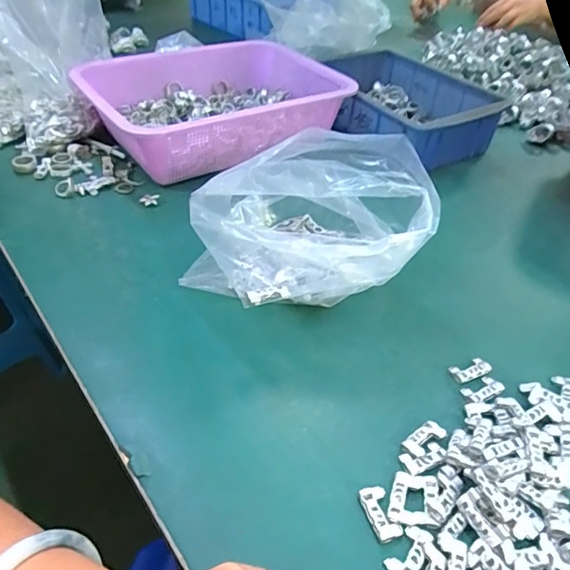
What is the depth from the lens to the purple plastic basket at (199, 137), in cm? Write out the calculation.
Edges: (104, 124), (358, 87)
Actual size across the view ≈ 33.4 cm
Size in pixels = √((358 − 104)² + (124 − 87)²) = 257 px
Focal length ≈ 490 px
Distance = focal length × actual size / size in pixels = 490 × 33.4 / 257 = 63.7 cm
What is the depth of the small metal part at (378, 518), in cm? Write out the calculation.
Edges: (366, 487), (391, 541)
Actual size across the view ≈ 3.5 cm
Size in pixels = √((391 − 366)² + (541 − 487)²) = 60 px
Distance = focal length × actual size / size in pixels = 490 × 3.5 / 60 = 28.6 cm
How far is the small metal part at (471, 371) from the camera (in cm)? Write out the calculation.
Edges: (452, 377), (489, 364)
Actual size across the view ≈ 3.0 cm
Size in pixels = √((489 − 452)² + (377 − 364)²) = 39 px
Distance = focal length × actual size / size in pixels = 490 × 3.0 / 39 = 37.7 cm
